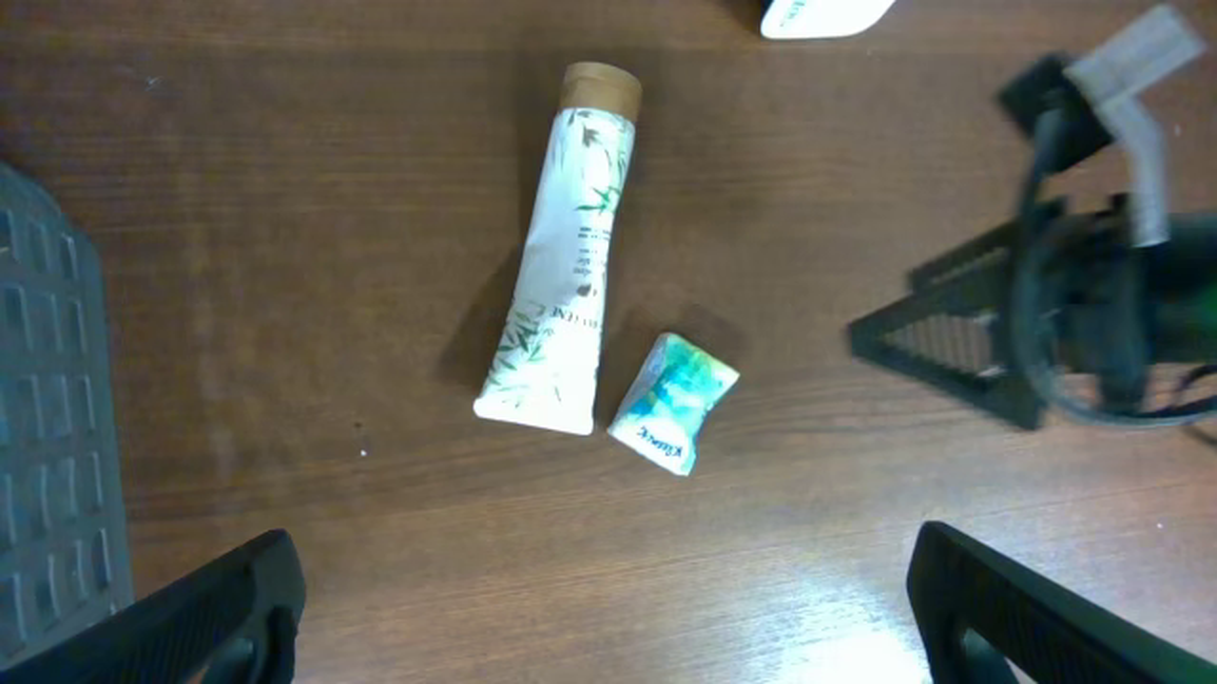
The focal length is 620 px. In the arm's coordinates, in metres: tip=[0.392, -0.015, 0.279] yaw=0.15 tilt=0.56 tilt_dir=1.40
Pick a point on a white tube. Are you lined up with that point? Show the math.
White tube: pixel (539, 392)
Going straight down, the gripper lands at: (515, 432)
Gap right in the picture ≈ 0.011 m
Gap up in the picture ≈ 0.025 m
Picture right, in the arm's axes = (cos(yaw), sin(yaw)) = (cos(0.15), sin(0.15)) = (0.989, 0.149)
Picture up, in the arm's axes = (-sin(yaw), cos(yaw)) = (-0.149, 0.989)
Move = gap right × picture right + gap up × picture up = 0.011 × (0.989, 0.149) + 0.025 × (-0.149, 0.989) = (0.007, 0.026) m
Target = tip + move = (0.392, -0.015) + (0.007, 0.026) = (0.399, 0.011) m
Length of the move = √(0.007² + 0.026²) = 0.027 m
Lined up (within 0.02 m)? 0.027 ≥ 0.02, so no
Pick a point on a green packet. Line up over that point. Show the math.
Green packet: pixel (681, 382)
Going straight down, the gripper lands at: (515, 432)
Gap right in the picture ≈ 0.094 m
Gap up in the picture ≈ 0.031 m
Picture right, in the arm's axes = (cos(yaw), sin(yaw)) = (cos(0.15), sin(0.15)) = (0.989, 0.149)
Picture up, in the arm's axes = (-sin(yaw), cos(yaw)) = (-0.149, 0.989)
Move = gap right × picture right + gap up × picture up = 0.094 × (0.989, 0.149) + 0.031 × (-0.149, 0.989) = (0.088, 0.045) m
Target = tip + move = (0.392, -0.015) + (0.088, 0.045) = (0.480, 0.030) m
Length of the move = √(0.088² + 0.045²) = 0.099 m
Lined up before the move (within 0.02 m)? 0.099 ≥ 0.02, so no
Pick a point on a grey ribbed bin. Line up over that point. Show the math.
Grey ribbed bin: pixel (65, 563)
Going straight down, the gripper lands at: (515, 432)
Gap right in the picture ≈ -0.189 m
Gap up in the picture ≈ -0.049 m
Picture right, in the arm's axes = (cos(yaw), sin(yaw)) = (cos(0.15), sin(0.15)) = (0.989, 0.149)
Picture up, in the arm's axes = (-sin(yaw), cos(yaw)) = (-0.149, 0.989)
Move = gap right × picture right + gap up × picture up = -0.189 × (0.989, 0.149) + (-0.049) × (-0.149, 0.989) = (-0.180, -0.077) m
Target = tip + move = (0.392, -0.015) + (-0.180, -0.077) = (0.212, -0.092) m
Length of the move = √((-0.180)² + (-0.077)²) = 0.196 m
Lined up before the move (within 0.02 m)? 0.196 ≥ 0.02, so no
